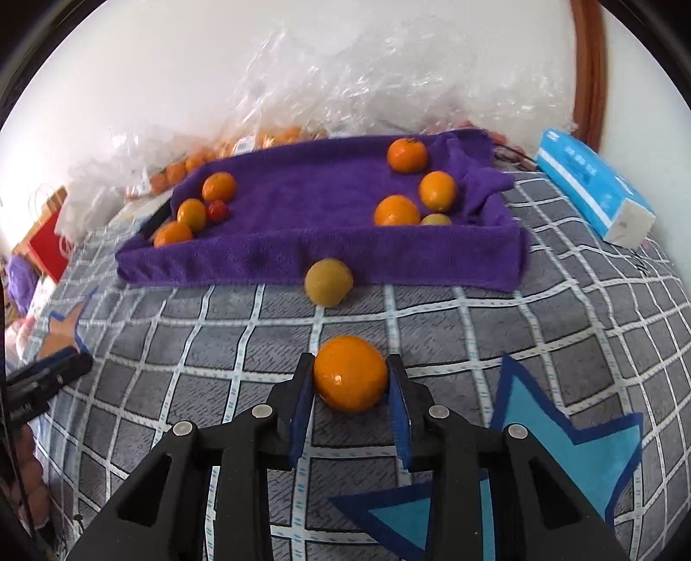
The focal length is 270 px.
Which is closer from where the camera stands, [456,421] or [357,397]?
[456,421]

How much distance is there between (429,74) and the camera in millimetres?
225

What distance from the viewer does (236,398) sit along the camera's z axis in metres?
0.122

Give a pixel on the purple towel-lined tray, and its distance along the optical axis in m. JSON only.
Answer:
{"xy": [302, 255], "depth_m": 0.158}

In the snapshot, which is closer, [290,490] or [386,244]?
[290,490]

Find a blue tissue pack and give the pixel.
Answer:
(596, 194)

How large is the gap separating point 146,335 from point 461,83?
40.8 centimetres

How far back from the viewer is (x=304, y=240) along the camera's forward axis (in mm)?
153

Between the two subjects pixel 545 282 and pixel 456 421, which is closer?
pixel 456 421

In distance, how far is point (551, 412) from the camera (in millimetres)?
94

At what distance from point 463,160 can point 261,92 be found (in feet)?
1.095

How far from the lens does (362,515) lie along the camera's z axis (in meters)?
0.077

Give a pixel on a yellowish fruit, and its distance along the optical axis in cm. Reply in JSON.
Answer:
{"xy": [328, 283], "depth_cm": 14.8}

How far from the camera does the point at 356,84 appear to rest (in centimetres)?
27.4

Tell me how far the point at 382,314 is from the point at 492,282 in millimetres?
71

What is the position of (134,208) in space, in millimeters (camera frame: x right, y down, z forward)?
(-400, -158, 352)

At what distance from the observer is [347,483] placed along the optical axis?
89mm

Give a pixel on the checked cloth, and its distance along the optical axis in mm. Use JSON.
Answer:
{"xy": [216, 367], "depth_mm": 135}

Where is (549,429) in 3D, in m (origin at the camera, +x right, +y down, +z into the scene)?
(0.096, 0.065, 0.089)

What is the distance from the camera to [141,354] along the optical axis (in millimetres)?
143

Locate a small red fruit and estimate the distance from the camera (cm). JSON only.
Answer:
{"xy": [218, 209], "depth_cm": 23.0}

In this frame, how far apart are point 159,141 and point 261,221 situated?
320 mm
